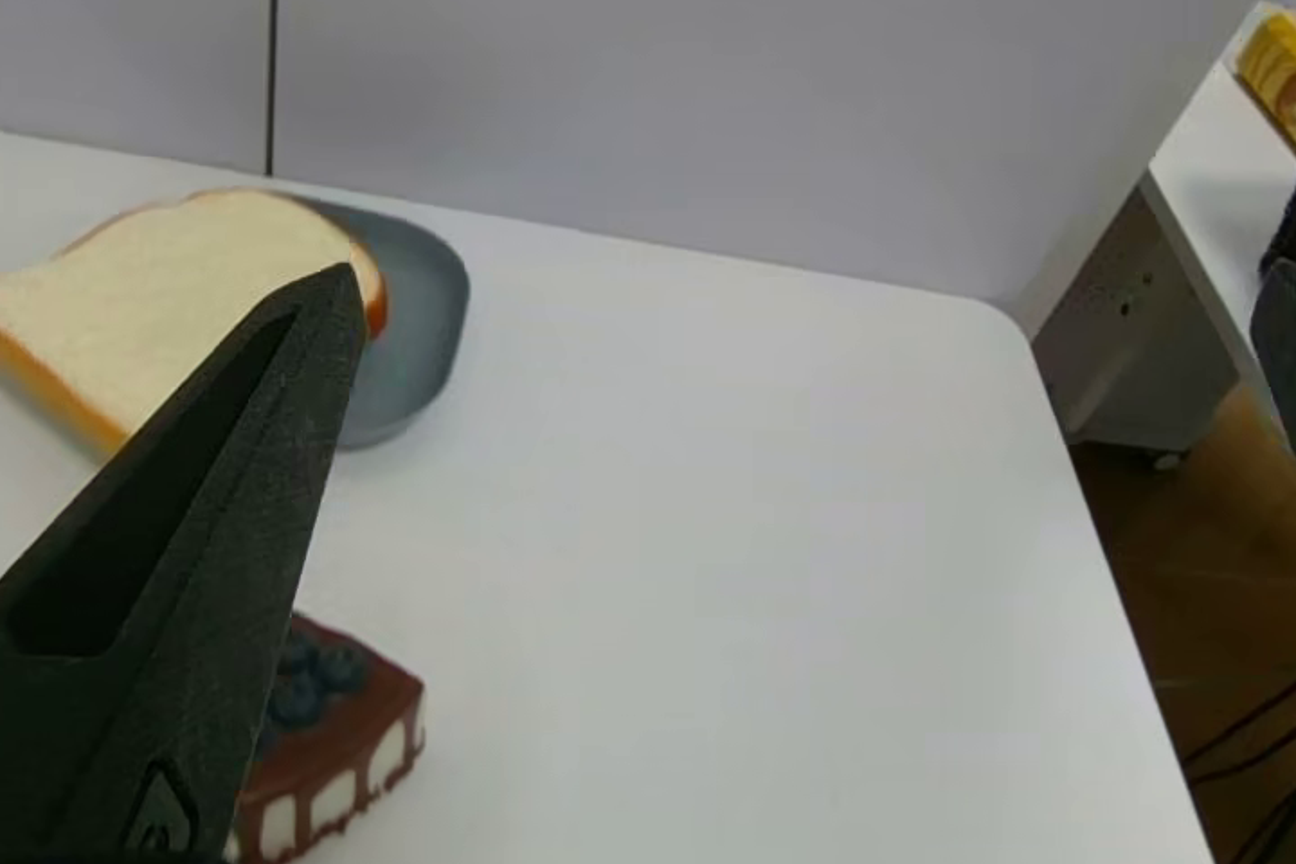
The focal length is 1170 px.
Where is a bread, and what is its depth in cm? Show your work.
Pixel: (98, 323)
Endpoints: (12, 377), (347, 234)
Size in pixels = √((347 - 12)² + (377 - 234)²) = 364 px
True size ≈ 13.7 cm
Depth = focal length · true size / size in pixels = 1170 · 13.7 / 364 = 44.0 cm
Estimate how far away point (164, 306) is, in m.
0.439
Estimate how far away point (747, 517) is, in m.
0.505
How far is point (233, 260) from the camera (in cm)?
46.5
